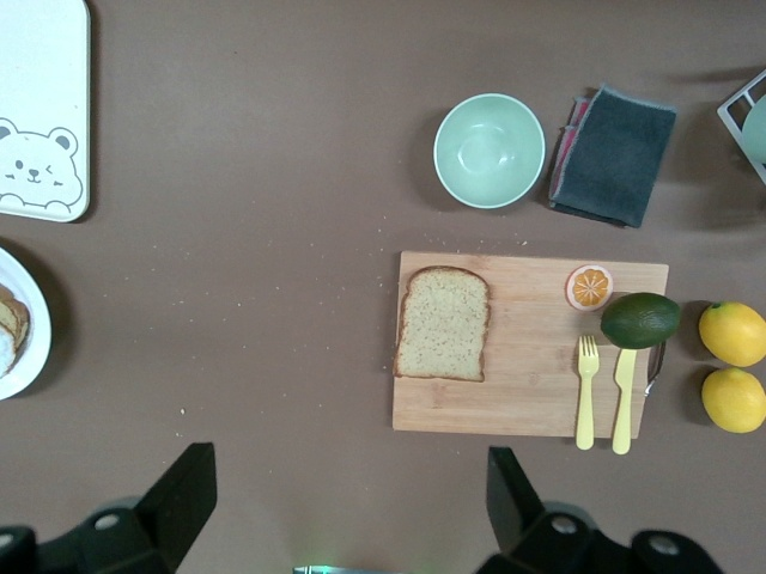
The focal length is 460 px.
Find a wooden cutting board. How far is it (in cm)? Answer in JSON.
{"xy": [524, 395], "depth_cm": 59.8}
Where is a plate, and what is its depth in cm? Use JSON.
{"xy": [32, 353], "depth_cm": 57.6}
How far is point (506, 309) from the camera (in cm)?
57.2
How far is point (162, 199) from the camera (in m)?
0.564
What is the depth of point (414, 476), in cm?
64.1
